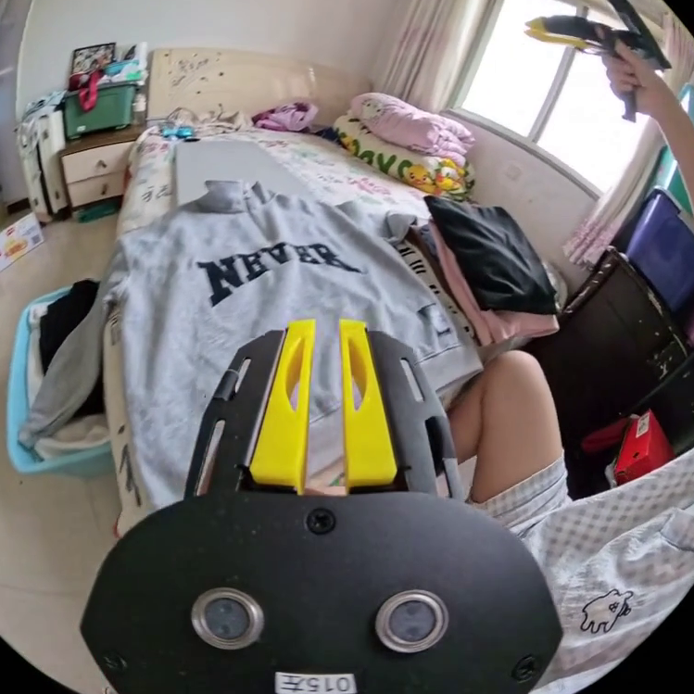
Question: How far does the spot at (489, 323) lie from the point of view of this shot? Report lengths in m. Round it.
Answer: 0.55

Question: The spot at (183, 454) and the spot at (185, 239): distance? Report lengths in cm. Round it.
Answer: 45

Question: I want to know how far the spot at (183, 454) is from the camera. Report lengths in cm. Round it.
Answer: 25

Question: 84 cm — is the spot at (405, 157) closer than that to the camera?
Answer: no

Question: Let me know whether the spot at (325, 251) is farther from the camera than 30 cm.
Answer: yes

